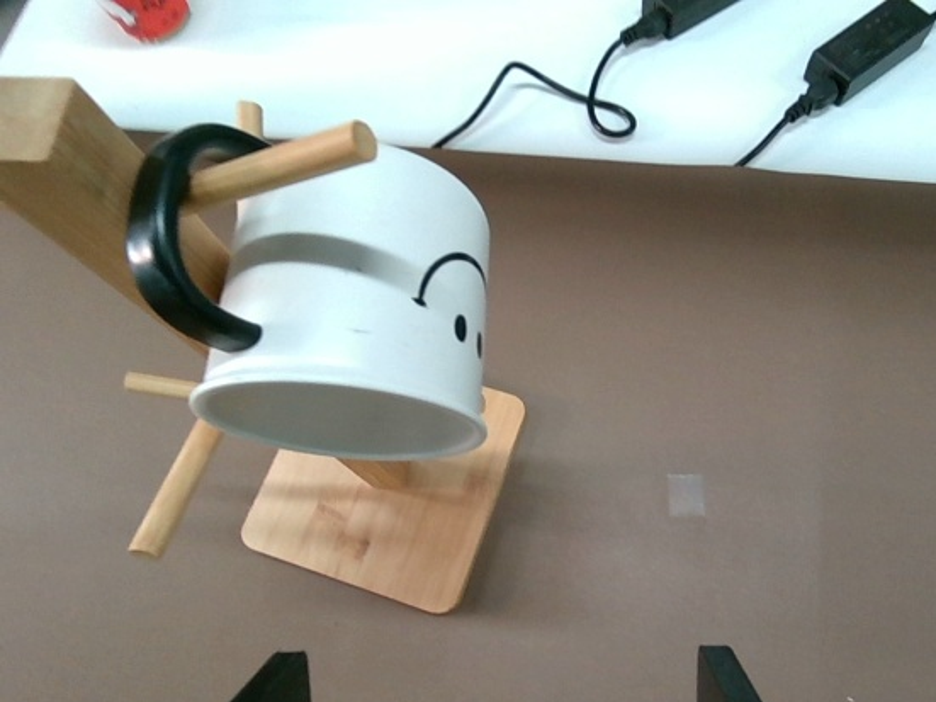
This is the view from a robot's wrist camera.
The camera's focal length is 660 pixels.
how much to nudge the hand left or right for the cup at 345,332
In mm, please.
left 47
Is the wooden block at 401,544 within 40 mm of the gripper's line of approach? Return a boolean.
False
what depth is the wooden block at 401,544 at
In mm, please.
444
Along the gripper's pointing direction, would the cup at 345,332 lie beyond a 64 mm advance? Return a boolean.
False
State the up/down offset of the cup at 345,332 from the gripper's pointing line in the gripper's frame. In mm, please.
up 84
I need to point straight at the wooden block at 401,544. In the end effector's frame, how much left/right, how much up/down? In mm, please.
left 90, down 49
